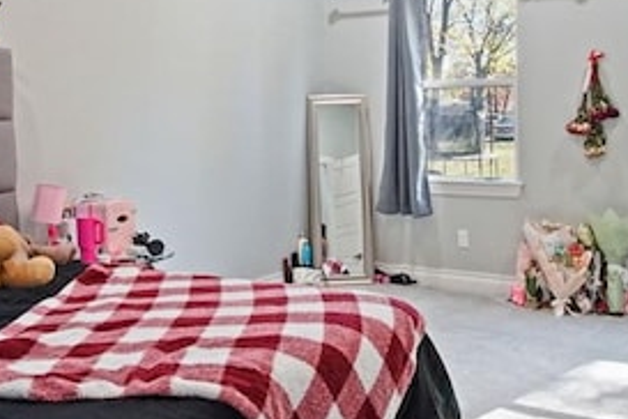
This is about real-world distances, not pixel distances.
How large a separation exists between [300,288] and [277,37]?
3215 millimetres

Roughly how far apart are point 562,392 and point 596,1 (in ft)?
8.14

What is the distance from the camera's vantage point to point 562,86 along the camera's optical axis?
4931mm

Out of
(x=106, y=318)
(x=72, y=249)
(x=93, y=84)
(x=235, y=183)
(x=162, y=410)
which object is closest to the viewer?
(x=162, y=410)

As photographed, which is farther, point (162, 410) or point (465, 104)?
point (465, 104)

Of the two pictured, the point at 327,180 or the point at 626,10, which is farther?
the point at 327,180

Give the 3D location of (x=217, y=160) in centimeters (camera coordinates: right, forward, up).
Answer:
(-59, 506, 31)

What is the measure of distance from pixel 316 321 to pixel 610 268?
3050 mm

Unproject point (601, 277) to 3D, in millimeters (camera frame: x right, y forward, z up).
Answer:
(1675, 4763, -387)

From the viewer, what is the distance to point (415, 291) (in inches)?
213

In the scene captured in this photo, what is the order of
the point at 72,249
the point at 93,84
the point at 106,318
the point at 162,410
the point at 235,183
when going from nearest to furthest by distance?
the point at 162,410 → the point at 106,318 → the point at 72,249 → the point at 93,84 → the point at 235,183

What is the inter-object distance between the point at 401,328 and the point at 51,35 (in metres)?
2.61

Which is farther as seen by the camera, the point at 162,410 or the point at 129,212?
the point at 129,212

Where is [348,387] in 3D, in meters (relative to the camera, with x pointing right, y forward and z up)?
(0.08, 2.01, -0.42)

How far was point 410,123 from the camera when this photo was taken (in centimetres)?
537

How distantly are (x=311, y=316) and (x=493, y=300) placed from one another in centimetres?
313

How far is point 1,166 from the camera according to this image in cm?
365

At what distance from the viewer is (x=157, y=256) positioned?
4.30 metres

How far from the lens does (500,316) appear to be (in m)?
4.72

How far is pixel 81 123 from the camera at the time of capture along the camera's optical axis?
13.8 feet

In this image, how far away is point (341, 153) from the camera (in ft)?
19.0

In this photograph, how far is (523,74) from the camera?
5086 millimetres

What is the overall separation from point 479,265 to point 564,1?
1.77 m
